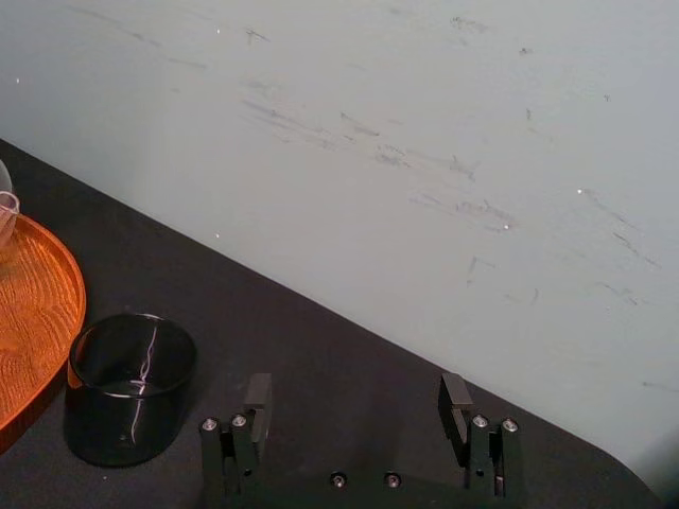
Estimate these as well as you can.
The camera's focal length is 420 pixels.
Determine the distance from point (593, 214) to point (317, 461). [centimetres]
The distance is about 28.9 cm.

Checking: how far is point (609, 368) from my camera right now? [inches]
About 15.0 in.

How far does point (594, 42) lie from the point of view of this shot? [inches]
Somewhere near 11.9 in.

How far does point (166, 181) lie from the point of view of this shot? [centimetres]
Depth: 45.6 cm.

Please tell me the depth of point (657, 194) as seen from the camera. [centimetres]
Somewhere near 32.2 cm.

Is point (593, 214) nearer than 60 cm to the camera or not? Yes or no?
yes

